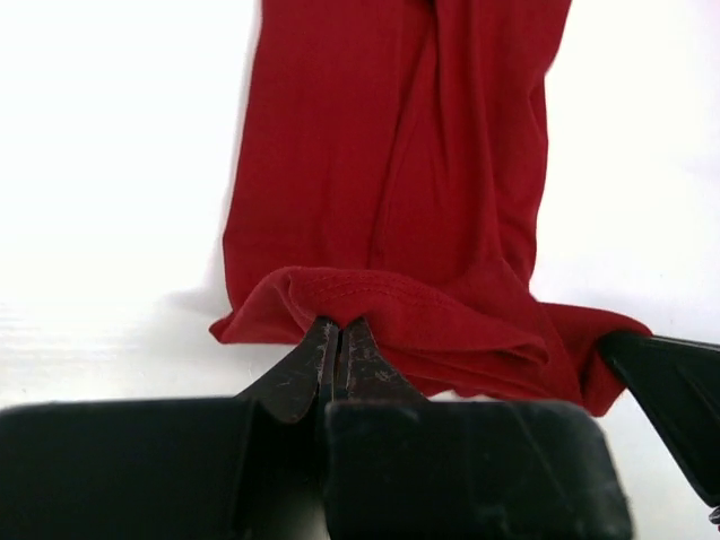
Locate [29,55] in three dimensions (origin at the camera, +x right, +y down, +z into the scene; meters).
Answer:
(-0.169, -0.109, 0.227)

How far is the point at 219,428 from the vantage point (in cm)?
3.5

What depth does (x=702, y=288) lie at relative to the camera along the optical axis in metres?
0.418

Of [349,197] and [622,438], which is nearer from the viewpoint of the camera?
[349,197]

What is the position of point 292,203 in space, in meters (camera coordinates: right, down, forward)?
(-0.041, -0.040, 0.267)

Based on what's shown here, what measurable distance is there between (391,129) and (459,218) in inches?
2.99

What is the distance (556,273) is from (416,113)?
0.169 m

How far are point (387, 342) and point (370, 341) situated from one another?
55 millimetres

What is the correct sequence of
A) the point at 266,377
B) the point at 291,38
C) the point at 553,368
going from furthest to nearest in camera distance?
the point at 291,38
the point at 553,368
the point at 266,377

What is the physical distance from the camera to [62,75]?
0.232m

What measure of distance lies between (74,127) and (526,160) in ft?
0.958

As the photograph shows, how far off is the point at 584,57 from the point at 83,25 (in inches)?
14.44

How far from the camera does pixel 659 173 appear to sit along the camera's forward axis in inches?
15.80

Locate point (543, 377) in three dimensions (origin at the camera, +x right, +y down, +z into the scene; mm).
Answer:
(93, 55, 222)

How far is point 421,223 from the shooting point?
0.298m

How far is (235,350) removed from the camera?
0.259m

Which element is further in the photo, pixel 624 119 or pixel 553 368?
pixel 624 119

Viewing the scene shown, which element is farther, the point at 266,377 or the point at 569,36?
the point at 569,36

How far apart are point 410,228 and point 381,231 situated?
2.2 centimetres

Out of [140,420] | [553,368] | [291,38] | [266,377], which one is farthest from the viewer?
[291,38]

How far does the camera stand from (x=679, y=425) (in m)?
0.189

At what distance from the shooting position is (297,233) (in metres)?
0.267

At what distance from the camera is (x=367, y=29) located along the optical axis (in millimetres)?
290
